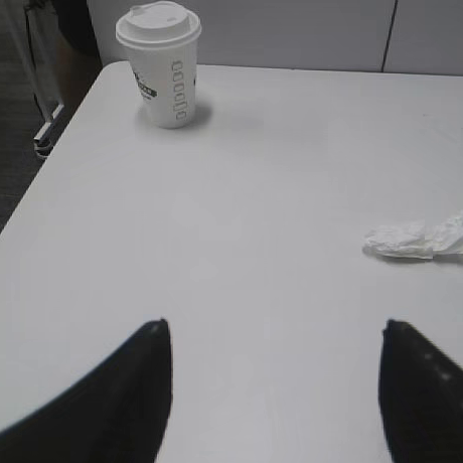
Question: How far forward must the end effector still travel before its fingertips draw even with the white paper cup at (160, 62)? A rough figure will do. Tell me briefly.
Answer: 43 cm or so.

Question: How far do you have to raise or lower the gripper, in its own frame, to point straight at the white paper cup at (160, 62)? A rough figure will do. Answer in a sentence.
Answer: The gripper should go 5 cm up.

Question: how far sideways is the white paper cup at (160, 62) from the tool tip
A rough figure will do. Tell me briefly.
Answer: Maybe 11 cm to the left.

